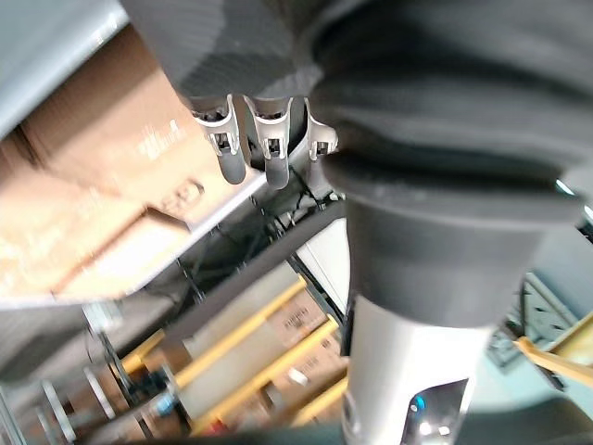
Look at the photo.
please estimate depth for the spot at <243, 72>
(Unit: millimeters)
79 millimeters or so.
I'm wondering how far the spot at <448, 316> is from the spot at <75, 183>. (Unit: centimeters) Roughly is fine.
Looks like 37 centimeters.
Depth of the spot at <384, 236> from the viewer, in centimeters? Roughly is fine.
It's about 6 centimeters away.
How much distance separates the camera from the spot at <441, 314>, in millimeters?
Close to 64 millimeters.
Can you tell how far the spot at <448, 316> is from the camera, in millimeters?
Roughly 64 millimeters from the viewpoint.
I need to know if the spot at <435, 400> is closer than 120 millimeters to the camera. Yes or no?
Yes
